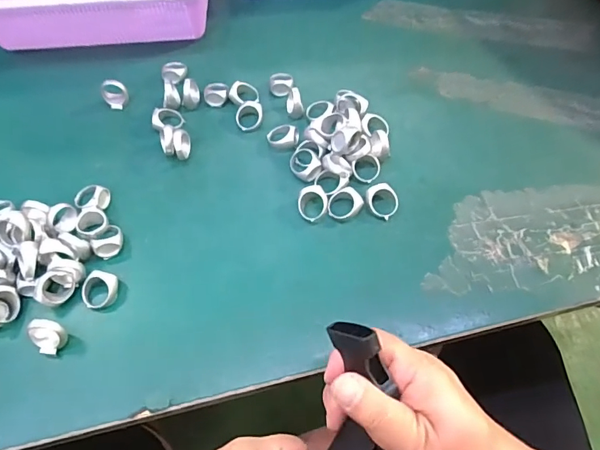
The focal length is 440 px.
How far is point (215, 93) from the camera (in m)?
0.411
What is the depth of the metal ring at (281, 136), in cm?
38.4
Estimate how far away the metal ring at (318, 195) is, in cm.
34.8
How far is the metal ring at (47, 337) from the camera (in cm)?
29.7
